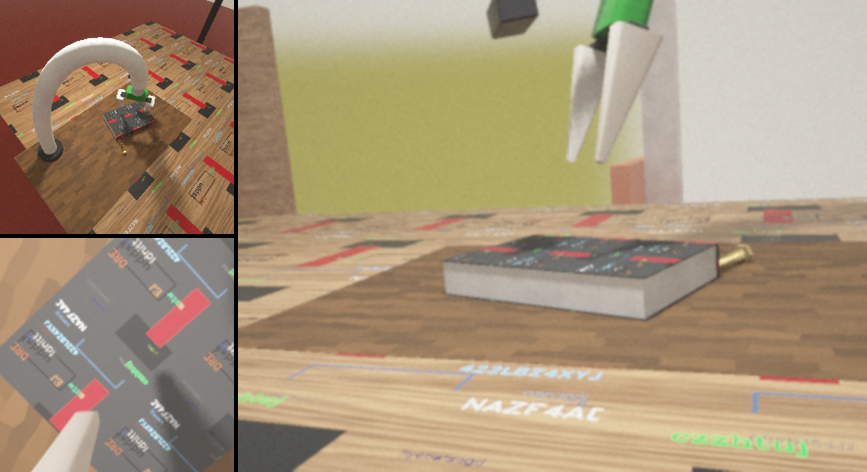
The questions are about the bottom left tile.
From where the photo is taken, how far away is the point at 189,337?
0.583ft

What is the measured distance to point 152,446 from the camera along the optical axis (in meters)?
0.200

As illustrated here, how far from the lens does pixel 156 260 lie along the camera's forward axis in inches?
6.70

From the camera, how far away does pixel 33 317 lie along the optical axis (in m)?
0.193

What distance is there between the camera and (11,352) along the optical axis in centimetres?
20.2

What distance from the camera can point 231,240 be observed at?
0.159 meters

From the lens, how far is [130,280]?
0.176m
